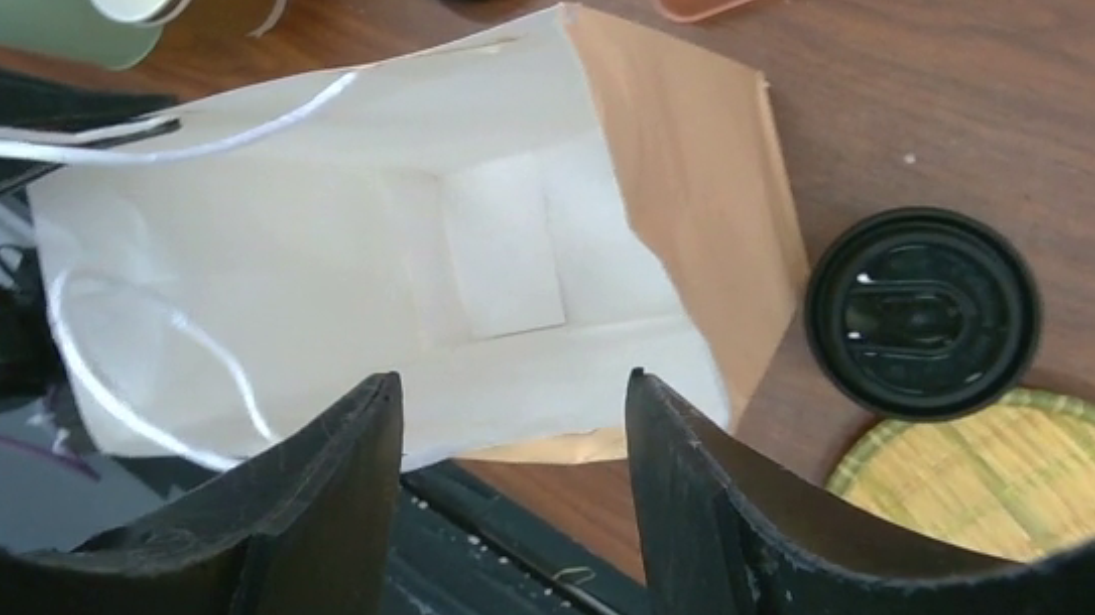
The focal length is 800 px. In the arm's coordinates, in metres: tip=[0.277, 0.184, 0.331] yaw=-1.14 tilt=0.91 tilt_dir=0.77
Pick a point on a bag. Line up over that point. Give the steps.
Bag: at (539, 206)
Where the gripper would land: (735, 291)
Gap right in the image: about -0.113 m
Gap up in the image: about 0.048 m
Image right, in the arm's axes = (cos(yaw), sin(yaw)) = (cos(-1.14), sin(-1.14)) = (0.418, -0.909)
Image up, in the arm's axes = (-sin(yaw), cos(yaw)) = (0.909, 0.418)
Move = gap right * image right + gap up * image up = -0.113 * (0.418, -0.909) + 0.048 * (0.909, 0.418) = (-0.004, 0.123) m
New position = tip + move = (0.277, 0.184) + (-0.004, 0.123) = (0.273, 0.307) m
Length of the move = sqrt((-0.004)^2 + 0.123^2) = 0.123 m
Lined up before the move (within 0.02 m)? 0.123 >= 0.02, so no
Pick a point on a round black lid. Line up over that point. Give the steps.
Round black lid: at (920, 311)
Where the gripper would land: (735, 291)
Gap right in the image: about 0.085 m
Gap up in the image: about -0.001 m
Image right, in the arm's axes = (cos(yaw), sin(yaw)) = (cos(-1.14), sin(-1.14)) = (0.418, -0.909)
Image up, in the arm's axes = (-sin(yaw), cos(yaw)) = (0.909, 0.418)
Move = gap right * image right + gap up * image up = 0.085 * (0.418, -0.909) + (-0.001) * (0.909, 0.418) = (0.035, -0.078) m
New position = tip + move = (0.277, 0.184) + (0.035, -0.078) = (0.312, 0.106) m
Length of the move = sqrt(0.035^2 + (-0.078)^2) = 0.085 m
Lined up before the move (within 0.02 m)? 0.085 >= 0.02, so no
